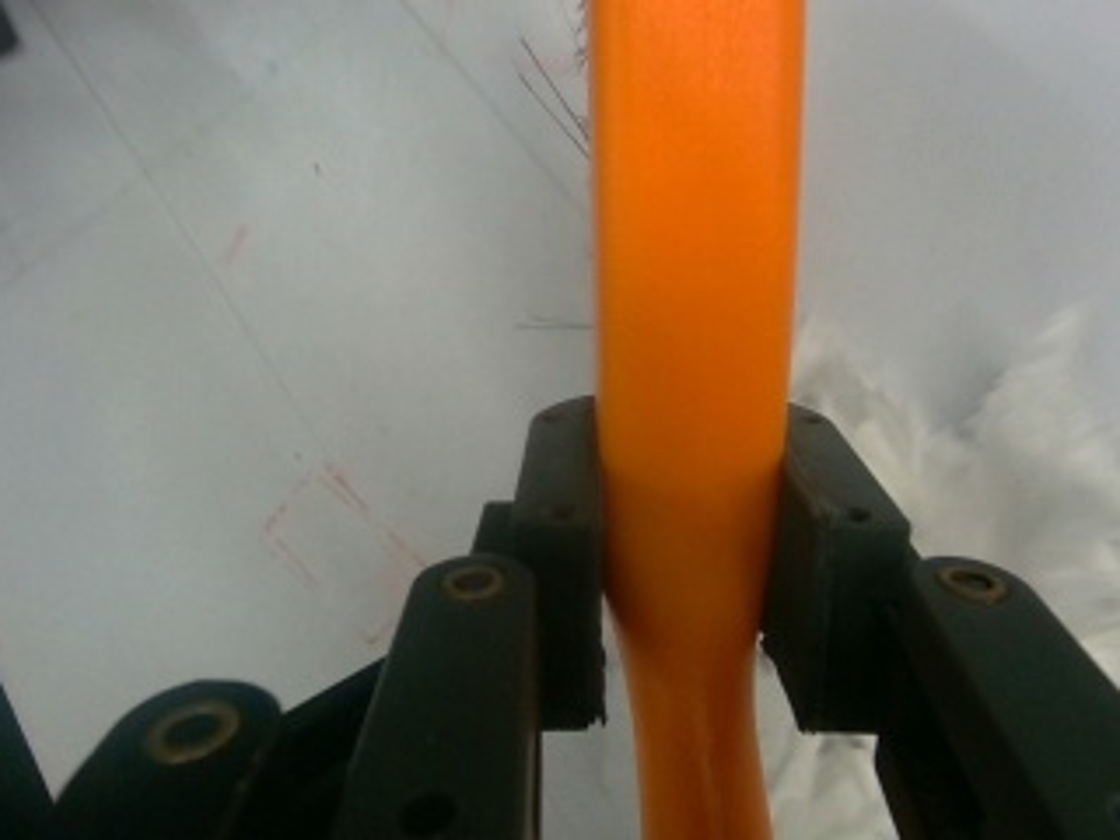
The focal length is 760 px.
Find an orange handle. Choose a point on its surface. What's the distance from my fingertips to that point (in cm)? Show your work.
Where the fingertips would meet: pixel (667, 463), depth ≈ 11.2 cm
Orange handle: pixel (698, 61), depth ≈ 7.7 cm
Ahead = object depth - fingertip depth = 7.7 - 11.2 = -3.5 cm
Right of the fingertips ≈ 0.0 cm
Down from the fingertips ≈ -4.3 cm
Distance = sqrt(ahead^2 + right^2 + down^2) = sqrt((-3.5)^2 + 0.0^2 + (-4.3)^2) = 5.5 cm
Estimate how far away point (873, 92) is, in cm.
19.2
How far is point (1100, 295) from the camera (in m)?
0.17
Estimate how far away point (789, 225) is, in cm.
8.3
